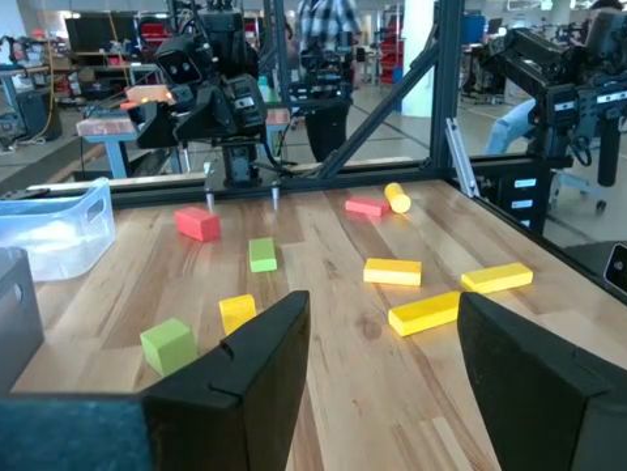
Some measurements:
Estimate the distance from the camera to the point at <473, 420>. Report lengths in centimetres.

28.4

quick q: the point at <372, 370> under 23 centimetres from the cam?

no

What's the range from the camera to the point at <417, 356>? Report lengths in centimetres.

34.7

